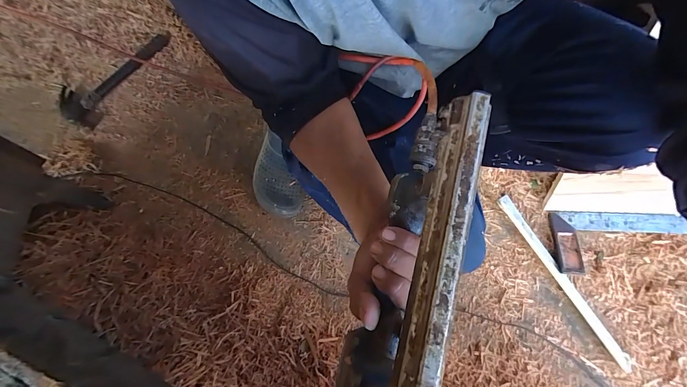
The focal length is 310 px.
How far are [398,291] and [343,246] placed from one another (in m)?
0.387

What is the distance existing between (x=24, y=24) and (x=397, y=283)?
104.7 cm

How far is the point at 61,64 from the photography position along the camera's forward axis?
73.3 cm

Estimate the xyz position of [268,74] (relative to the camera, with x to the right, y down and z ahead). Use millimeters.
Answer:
(-71, -113, 291)

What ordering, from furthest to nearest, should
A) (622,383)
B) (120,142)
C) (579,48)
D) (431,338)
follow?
(120,142), (622,383), (579,48), (431,338)

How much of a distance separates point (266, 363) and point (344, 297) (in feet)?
0.565

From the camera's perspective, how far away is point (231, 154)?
2.219ft

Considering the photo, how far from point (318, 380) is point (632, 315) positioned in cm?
59.0

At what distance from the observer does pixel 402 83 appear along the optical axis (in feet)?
1.229

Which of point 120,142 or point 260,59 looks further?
point 120,142

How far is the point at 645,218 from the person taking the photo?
24.67 inches

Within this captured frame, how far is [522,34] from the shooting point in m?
0.365

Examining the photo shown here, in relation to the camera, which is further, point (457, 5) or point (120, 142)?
point (120, 142)

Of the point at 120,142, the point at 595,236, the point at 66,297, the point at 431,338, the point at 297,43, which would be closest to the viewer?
the point at 431,338

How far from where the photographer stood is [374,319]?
0.749 ft

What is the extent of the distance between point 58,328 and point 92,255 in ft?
1.504

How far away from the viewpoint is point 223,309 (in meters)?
0.559

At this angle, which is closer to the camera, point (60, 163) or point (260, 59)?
point (260, 59)

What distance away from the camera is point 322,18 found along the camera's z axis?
9.82 inches

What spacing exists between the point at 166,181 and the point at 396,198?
0.584 meters

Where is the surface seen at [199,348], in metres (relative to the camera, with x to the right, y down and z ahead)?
(-0.221, 0.238, 0.474)

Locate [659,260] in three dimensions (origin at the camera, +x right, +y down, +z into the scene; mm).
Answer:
(614, 130, 599)

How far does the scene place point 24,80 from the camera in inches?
28.28
